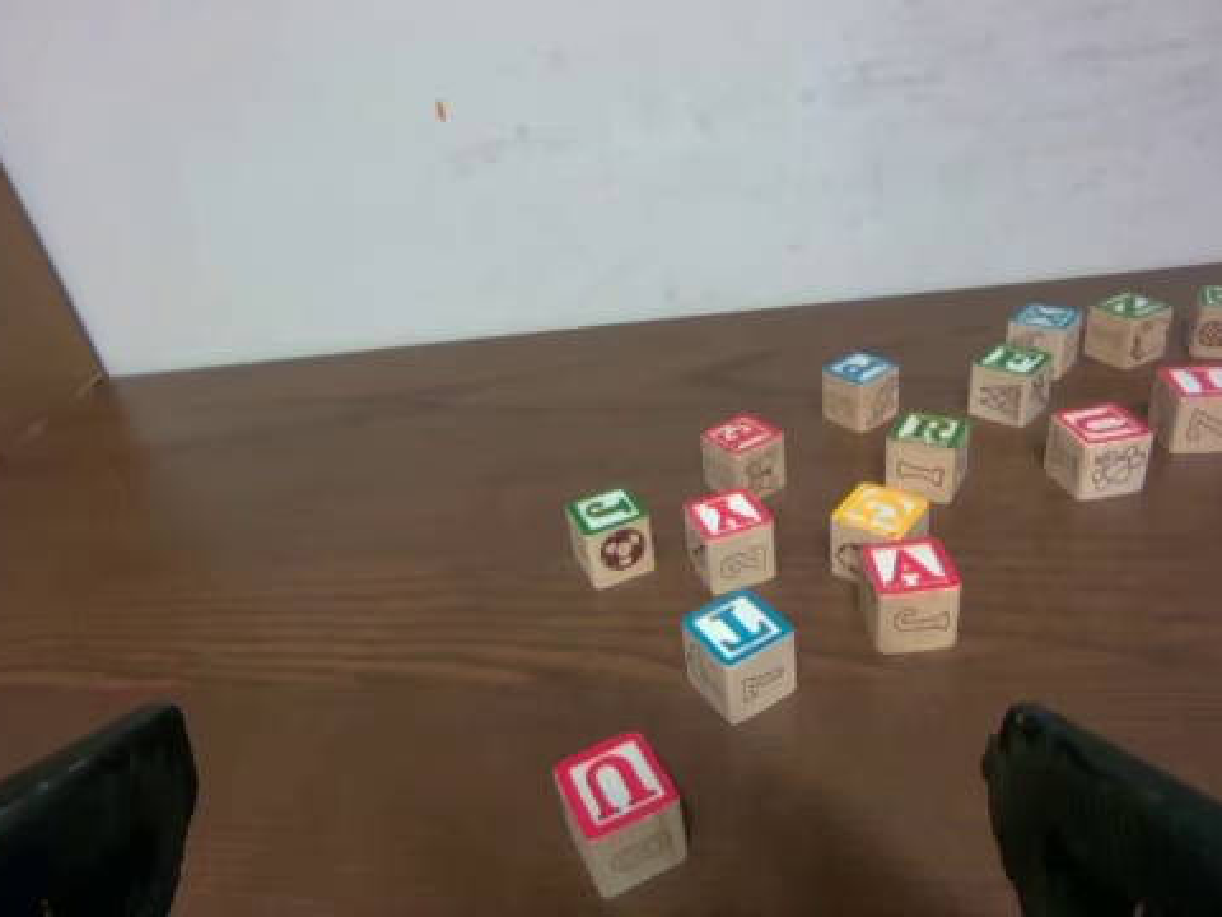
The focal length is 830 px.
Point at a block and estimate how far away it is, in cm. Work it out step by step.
Pixel: (614, 788)
Edge pixels: (571, 836), (674, 787)
Apparent size = √((674 - 571)² + (836 - 787)²) = 114 px
Physical size ≈ 3.3 cm
Distance = focal length · physical size / apparent size = 830 · 3.3 / 114 = 24.0 cm
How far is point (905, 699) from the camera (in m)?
0.29
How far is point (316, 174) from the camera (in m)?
0.60
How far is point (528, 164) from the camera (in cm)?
57.4
